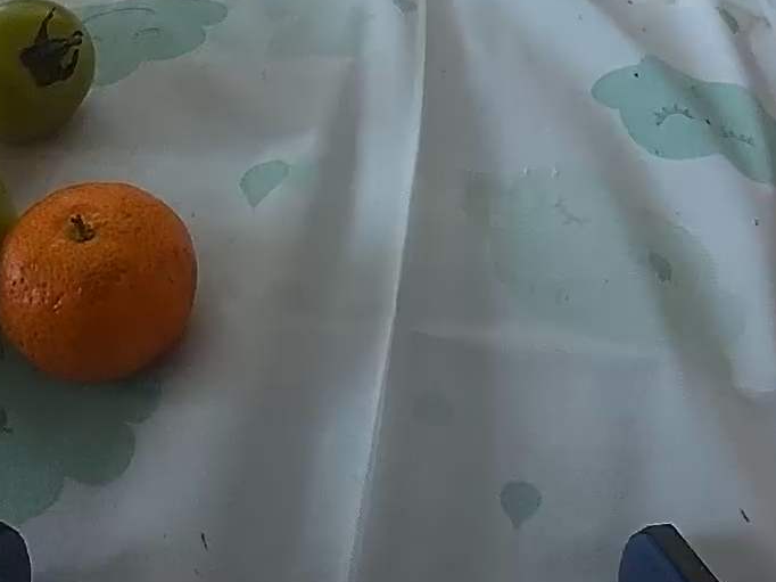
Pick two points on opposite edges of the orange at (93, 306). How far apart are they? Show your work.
Actual span: about 3.6 cm
Endpoints: (85, 380), (107, 182)
Span in the image = sqrt((107 - 85)^2 + (380 - 182)^2) = 199 px
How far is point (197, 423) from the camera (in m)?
0.127
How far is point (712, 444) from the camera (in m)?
0.120
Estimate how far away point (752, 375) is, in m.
0.128
